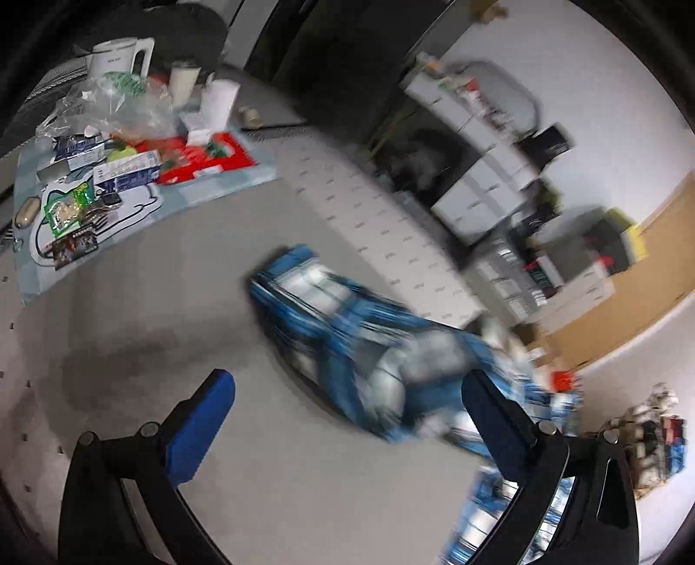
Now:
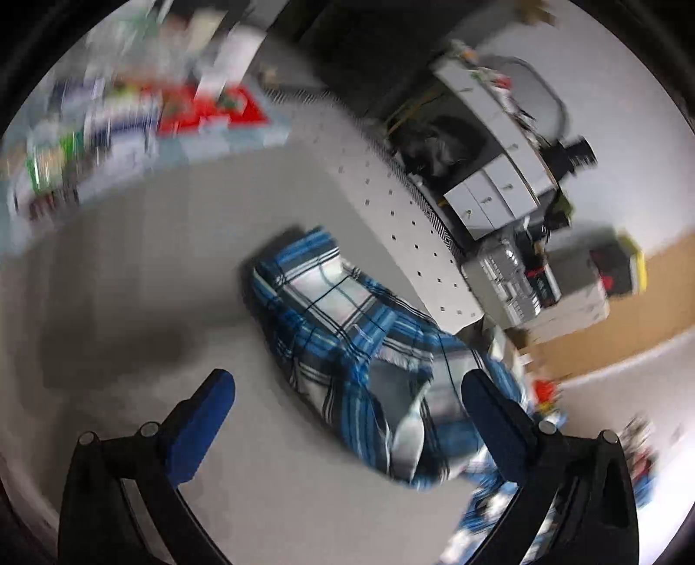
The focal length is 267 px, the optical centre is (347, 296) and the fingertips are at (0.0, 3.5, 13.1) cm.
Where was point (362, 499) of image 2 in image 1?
[365, 471]
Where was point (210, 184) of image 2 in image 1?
[212, 225]
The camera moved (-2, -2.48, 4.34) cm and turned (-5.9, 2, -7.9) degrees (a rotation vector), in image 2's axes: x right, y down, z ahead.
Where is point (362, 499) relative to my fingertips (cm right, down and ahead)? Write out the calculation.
Match in image 1: (365, 471)
Lens distortion: too large to triangulate
Depth ≈ 13.7 cm
Right of the camera ≈ 1.0 cm
Down from the camera ≈ 13.3 cm
From the fingertips = (right, down, depth) - fingertips = (1.0, 13.3, 13.7) - (0.0, 3.5, 13.1) = (1.0, 9.8, 0.6) cm
Would closing now pinch that exact spot? no
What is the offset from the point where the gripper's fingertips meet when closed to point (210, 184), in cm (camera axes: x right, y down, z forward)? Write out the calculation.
Match in image 1: (212, 225)
Lens distortion: too large to triangulate
Depth ≈ 15.9 cm
Right of the camera ≈ -9.7 cm
Down from the camera ≈ -7.9 cm
From the fingertips = (right, down, depth) - fingertips = (-9.7, -7.9, 15.9) - (0.0, 3.5, 13.1) = (-9.7, -11.4, 2.8) cm
Would closing now pinch that exact spot? no
